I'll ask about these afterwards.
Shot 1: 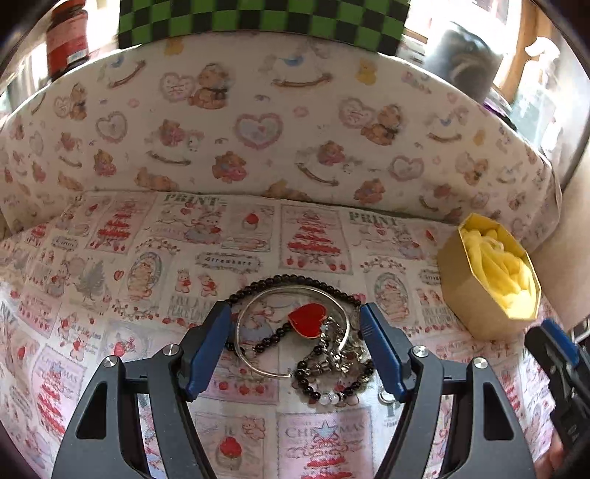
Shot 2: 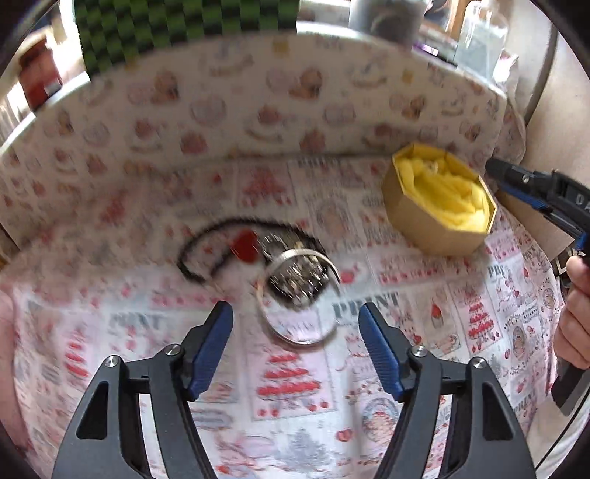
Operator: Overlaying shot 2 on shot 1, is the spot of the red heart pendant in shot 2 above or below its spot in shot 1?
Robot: above
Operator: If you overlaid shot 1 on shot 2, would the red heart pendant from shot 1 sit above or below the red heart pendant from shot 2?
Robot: below
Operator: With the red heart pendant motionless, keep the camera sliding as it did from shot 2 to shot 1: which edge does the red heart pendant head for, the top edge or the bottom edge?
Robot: the bottom edge
